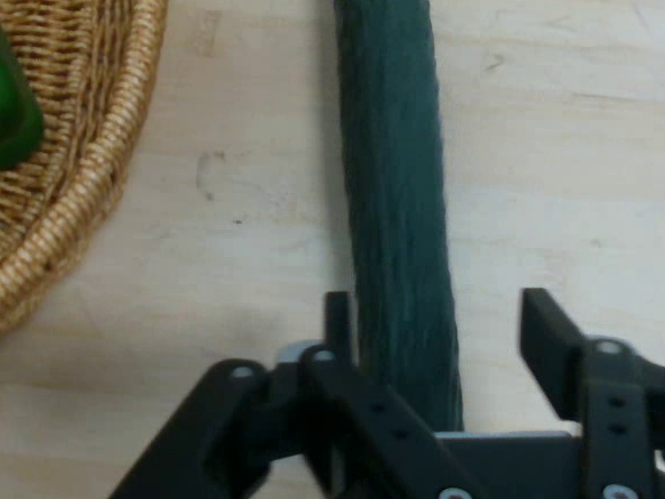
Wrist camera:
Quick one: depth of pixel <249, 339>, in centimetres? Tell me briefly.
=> Pixel <249, 339> sits 26.1 centimetres from the camera.
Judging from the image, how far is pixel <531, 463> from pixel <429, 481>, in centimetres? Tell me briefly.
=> Measured point to point, pixel <531, 463> and pixel <429, 481> are 2.2 centimetres apart.
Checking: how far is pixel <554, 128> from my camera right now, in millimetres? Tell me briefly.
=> Pixel <554, 128> has a depth from the camera of 296 millimetres.
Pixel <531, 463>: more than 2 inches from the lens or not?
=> yes
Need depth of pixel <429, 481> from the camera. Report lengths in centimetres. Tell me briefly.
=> Pixel <429, 481> has a depth from the camera of 9.7 centimetres.
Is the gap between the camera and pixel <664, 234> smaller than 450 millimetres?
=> yes
